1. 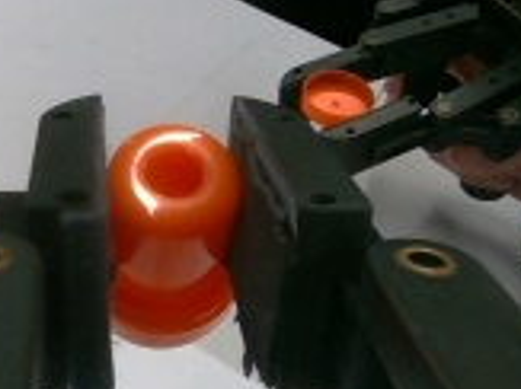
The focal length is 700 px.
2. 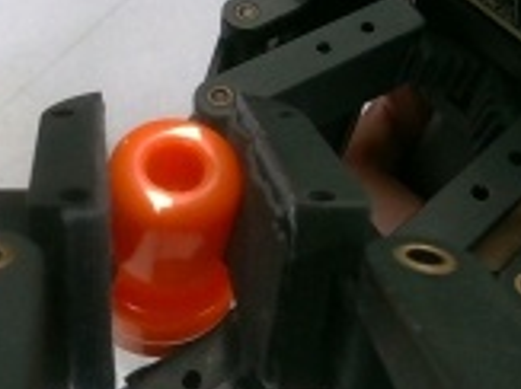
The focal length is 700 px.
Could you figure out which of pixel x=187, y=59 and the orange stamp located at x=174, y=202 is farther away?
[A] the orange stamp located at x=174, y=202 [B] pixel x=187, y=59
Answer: [B]
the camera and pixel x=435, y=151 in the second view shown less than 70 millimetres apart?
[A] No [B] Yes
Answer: [A]
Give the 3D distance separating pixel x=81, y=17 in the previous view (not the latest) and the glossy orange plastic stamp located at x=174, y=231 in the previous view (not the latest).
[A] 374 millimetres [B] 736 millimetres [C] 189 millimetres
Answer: [A]
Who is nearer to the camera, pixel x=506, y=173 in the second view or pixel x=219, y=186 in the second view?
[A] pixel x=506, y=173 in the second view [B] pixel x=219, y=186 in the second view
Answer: [B]
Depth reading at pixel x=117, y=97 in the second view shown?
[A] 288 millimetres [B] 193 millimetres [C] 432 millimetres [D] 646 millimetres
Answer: [A]
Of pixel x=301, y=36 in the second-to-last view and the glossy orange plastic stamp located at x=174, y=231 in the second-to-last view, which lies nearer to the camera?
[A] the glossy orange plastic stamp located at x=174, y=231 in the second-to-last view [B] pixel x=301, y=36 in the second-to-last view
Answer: [A]
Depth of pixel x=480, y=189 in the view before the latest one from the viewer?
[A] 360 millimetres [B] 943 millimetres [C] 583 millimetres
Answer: [A]
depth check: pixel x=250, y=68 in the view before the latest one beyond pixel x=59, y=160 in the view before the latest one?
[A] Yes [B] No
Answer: [A]
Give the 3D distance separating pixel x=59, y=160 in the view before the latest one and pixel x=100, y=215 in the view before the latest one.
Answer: 12 millimetres
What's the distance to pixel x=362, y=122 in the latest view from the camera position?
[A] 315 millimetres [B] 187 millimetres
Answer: [B]
